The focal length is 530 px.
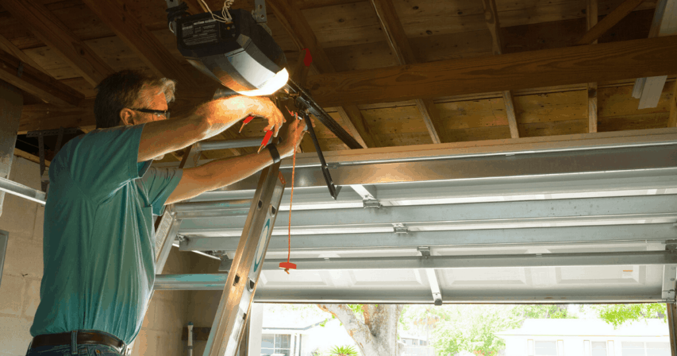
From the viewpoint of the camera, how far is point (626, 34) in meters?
2.81

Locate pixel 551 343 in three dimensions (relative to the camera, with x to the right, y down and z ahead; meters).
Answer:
(6.65, 5.15, 16.47)

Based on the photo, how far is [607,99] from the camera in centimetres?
341

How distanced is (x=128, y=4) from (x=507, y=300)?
329 cm

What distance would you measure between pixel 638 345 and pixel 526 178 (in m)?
15.6

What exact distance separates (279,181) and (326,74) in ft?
2.88

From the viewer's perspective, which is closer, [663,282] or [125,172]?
[125,172]

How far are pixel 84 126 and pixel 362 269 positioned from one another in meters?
2.22

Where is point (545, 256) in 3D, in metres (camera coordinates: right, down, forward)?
(1.41, 0.53, 3.60)

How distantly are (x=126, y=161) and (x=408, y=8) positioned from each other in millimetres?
1860

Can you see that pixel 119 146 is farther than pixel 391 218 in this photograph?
No

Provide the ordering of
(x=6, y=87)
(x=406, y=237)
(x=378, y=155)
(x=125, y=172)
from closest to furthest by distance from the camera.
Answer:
(x=125, y=172), (x=378, y=155), (x=6, y=87), (x=406, y=237)

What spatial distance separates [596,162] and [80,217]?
79.8 inches

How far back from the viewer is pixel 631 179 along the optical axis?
8.67 feet

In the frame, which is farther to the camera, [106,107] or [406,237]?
[406,237]

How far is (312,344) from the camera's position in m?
21.6

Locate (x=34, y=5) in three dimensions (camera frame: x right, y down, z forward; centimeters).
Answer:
(-155, -88, 270)

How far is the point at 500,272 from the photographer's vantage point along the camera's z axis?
4020 mm

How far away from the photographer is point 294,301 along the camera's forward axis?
4617 mm

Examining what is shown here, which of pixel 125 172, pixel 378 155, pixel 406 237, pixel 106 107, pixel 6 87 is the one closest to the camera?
pixel 125 172

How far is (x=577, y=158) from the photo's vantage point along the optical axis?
233 cm

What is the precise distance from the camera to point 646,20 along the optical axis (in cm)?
273

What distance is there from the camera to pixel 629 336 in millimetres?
15289
